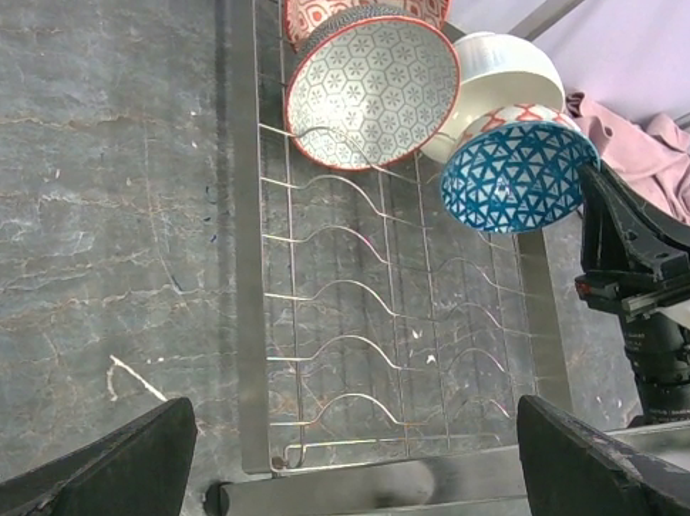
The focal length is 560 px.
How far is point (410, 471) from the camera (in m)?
0.218
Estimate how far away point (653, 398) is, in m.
0.387
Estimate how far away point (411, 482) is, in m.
0.218
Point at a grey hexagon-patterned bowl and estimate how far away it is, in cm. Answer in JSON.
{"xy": [367, 88], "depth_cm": 40.1}
